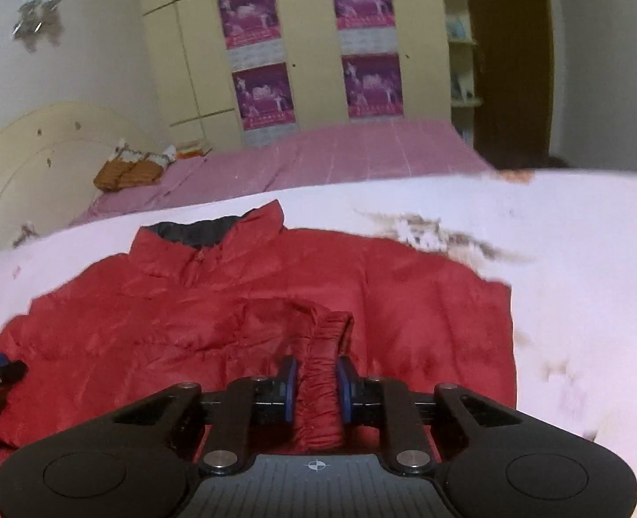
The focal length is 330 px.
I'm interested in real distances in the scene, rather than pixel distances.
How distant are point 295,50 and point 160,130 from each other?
3.584ft

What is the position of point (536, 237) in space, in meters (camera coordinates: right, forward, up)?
(0.246, 0.316, 0.030)

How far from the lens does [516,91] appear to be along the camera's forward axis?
7.278 ft

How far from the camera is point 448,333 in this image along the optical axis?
0.663ft

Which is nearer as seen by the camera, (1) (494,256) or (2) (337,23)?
(1) (494,256)

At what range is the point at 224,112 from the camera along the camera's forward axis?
217.4 cm

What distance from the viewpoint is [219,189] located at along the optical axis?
55.15 inches

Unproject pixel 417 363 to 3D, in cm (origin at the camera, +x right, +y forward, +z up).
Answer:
(5.9, 18.4, -6.1)

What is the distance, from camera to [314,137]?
5.542 feet

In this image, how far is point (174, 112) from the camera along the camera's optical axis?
2.15m

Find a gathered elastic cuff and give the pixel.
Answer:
(320, 376)

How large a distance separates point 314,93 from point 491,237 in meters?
2.08

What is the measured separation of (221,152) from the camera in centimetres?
235.1

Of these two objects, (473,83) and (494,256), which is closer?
(494,256)

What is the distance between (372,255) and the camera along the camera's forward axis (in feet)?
0.98

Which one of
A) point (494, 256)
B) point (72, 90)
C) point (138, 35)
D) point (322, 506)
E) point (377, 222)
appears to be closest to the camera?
point (322, 506)

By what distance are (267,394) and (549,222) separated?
40.0 cm

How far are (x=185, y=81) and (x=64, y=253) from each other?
2.09 meters
